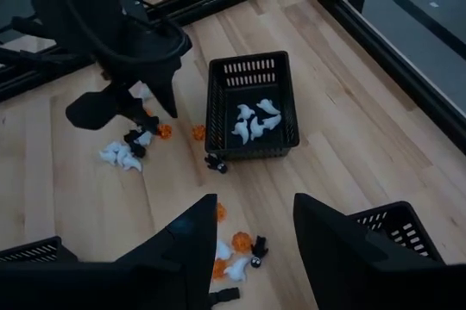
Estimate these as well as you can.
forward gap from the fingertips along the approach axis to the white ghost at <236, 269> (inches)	6
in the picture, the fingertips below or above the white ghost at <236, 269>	above
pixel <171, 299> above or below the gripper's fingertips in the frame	below
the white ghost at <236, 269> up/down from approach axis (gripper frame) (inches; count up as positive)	-7
